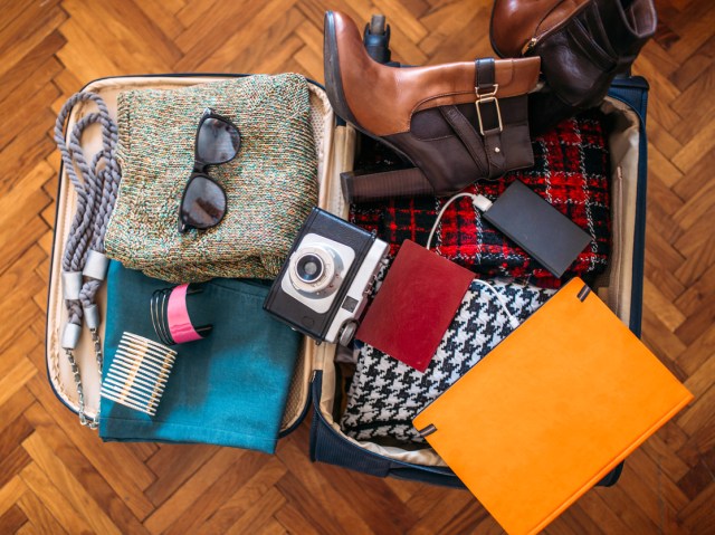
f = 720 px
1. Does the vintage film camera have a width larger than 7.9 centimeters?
yes
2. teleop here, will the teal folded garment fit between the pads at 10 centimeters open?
no
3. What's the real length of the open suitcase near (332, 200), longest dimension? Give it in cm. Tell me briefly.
Physically, the open suitcase near (332, 200) is about 70 centimeters in length.
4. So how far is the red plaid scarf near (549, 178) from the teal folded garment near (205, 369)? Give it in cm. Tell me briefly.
The red plaid scarf near (549, 178) and the teal folded garment near (205, 369) are 46 centimeters apart.
